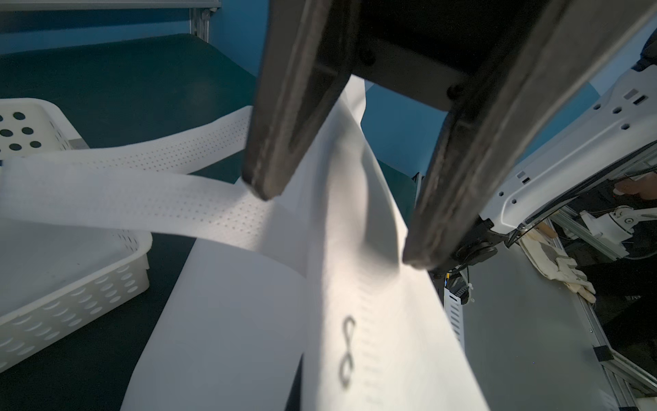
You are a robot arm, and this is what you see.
**Question:** What side-to-side motion aligns the claw with the white perforated basket @ (72, 271)?
Options: left by 0.253 meters | right by 0.253 meters
**Answer:** left by 0.253 meters

**Question:** Along the approach direction, how far is the white perforated basket @ (72, 271) past the fingertips?
Options: 0.121 meters | 0.241 meters
**Answer:** 0.121 meters

